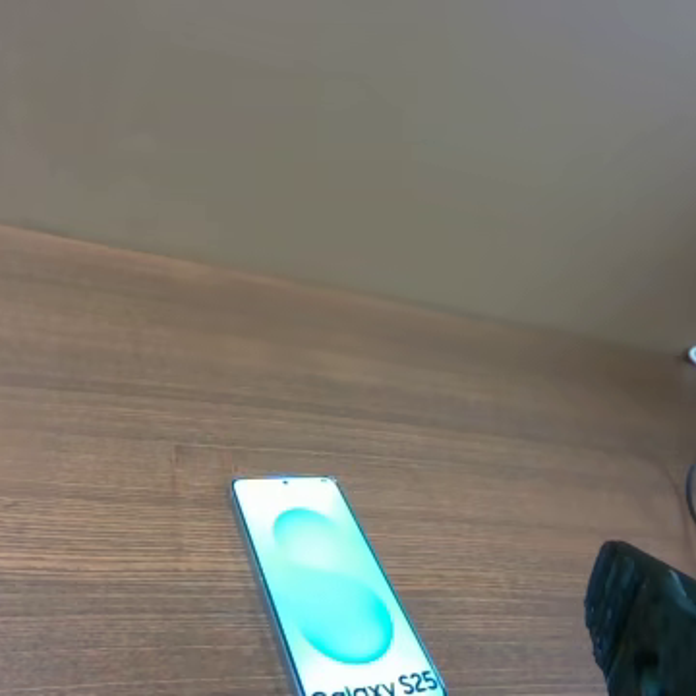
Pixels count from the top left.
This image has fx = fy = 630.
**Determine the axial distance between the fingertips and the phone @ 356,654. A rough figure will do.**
12 cm from the fingertips.

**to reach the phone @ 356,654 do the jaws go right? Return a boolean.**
True

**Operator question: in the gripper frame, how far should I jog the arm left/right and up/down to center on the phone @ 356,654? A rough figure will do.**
It's 3 cm to the right and 18 cm down in the gripper's frame.

